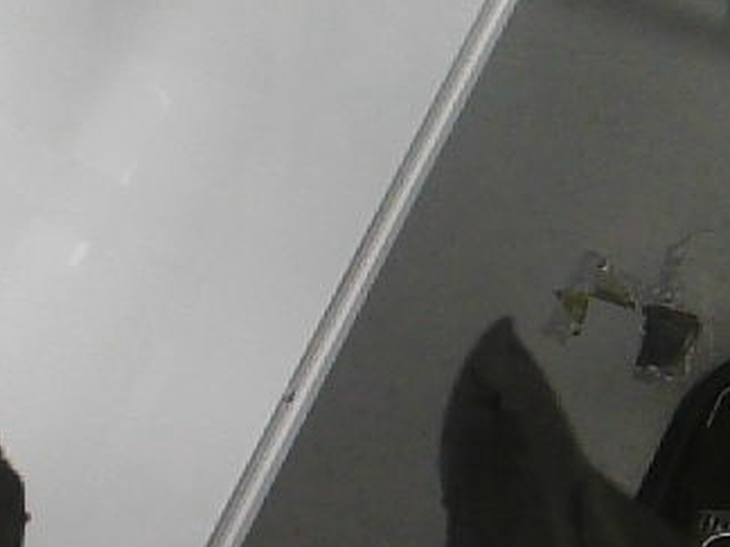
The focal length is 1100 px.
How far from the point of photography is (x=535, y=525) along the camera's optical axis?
100 mm

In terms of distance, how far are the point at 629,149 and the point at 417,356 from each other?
12.51 inches

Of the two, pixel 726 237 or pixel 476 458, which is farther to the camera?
pixel 726 237

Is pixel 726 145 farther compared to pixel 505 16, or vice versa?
pixel 726 145

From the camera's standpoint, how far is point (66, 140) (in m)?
0.36

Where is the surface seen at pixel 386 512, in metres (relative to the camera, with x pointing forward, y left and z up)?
(1.147, -0.020, -0.241)

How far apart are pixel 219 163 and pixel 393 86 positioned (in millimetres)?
94

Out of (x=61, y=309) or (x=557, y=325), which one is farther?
(x=557, y=325)

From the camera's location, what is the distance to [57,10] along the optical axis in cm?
34.8

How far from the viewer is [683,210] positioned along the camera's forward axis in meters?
1.20

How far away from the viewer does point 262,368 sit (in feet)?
1.48

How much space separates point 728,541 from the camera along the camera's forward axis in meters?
0.93

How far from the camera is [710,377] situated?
3.703ft

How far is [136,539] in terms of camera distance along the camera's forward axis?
425 mm

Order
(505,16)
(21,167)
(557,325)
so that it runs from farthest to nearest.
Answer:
(557,325)
(505,16)
(21,167)

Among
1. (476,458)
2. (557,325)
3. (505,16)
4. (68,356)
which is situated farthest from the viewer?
(557,325)

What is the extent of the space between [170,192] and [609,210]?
873 mm

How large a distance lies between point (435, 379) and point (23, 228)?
84.7cm

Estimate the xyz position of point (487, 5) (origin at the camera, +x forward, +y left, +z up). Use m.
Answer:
(0.495, -0.054, 0.119)

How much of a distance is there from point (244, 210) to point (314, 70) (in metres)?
0.06

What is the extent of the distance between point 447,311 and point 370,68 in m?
0.75

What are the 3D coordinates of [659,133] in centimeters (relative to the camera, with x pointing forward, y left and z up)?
(122.4, -31.0, 15.0)

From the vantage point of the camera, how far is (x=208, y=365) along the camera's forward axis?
0.43 m
